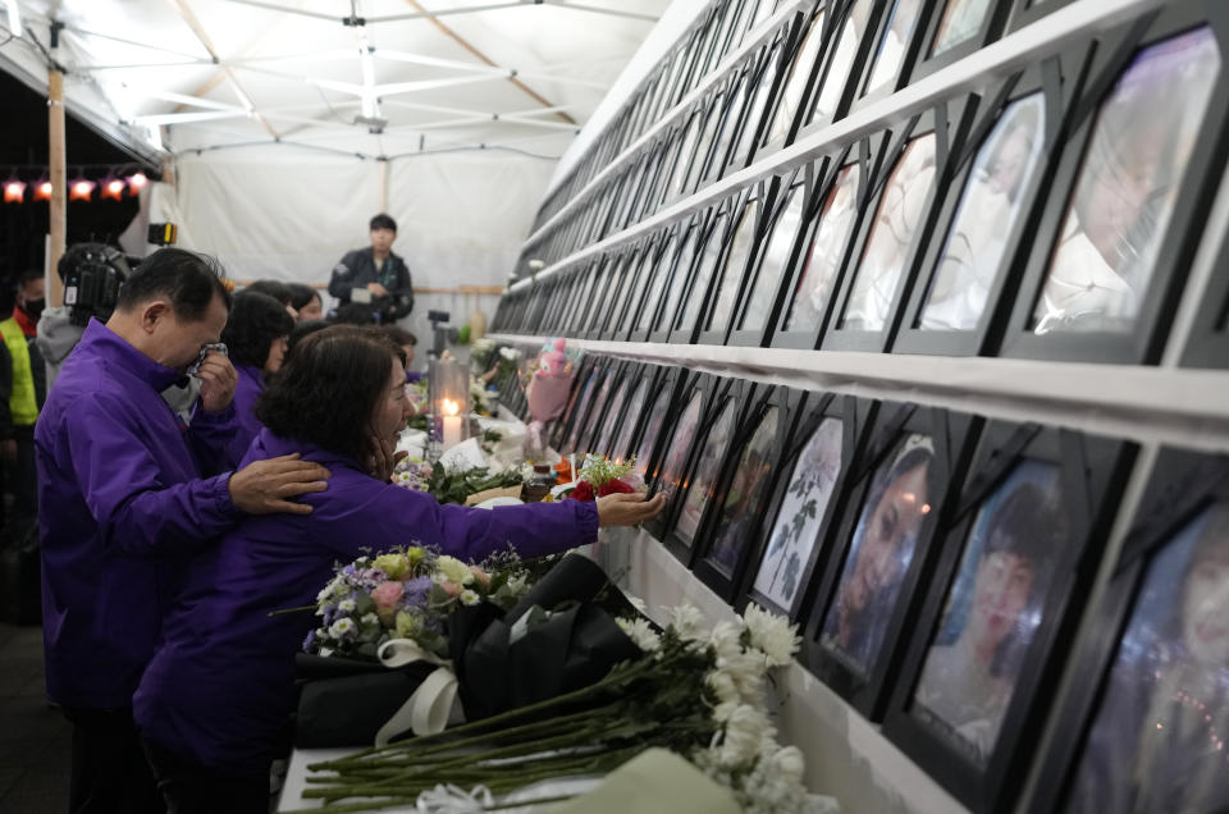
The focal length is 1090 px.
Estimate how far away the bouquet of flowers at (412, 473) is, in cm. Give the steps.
Edges: (394, 468), (431, 477)
True span ≈ 13.2 cm
Span in pixels = √((431 - 394)² + (477 - 468)²) = 38 px
Depth = focal length · true span / span in pixels = 1090 · 13.2 / 38 = 378.6 cm
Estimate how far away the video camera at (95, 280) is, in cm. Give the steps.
Edges: (84, 243), (84, 327)
True span ≈ 31.1 cm
Span in pixels = 327 - 243 = 84 px
Depth = focal length · true span / span in pixels = 1090 · 31.1 / 84 = 403.6 cm
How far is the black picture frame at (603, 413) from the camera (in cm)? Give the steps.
Edges: (627, 363), (590, 452)
True span ≈ 35.4 cm
Span in pixels = √((627 - 590)² + (452 - 363)²) = 96 px
Depth = focal length · true span / span in pixels = 1090 · 35.4 / 96 = 401.9 cm
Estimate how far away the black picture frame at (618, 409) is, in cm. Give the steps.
Edges: (642, 367), (606, 455)
True span ≈ 32.6 cm
Span in pixels = √((642 - 606)² + (455 - 367)²) = 95 px
Depth = focal length · true span / span in pixels = 1090 · 32.6 / 95 = 374.0 cm
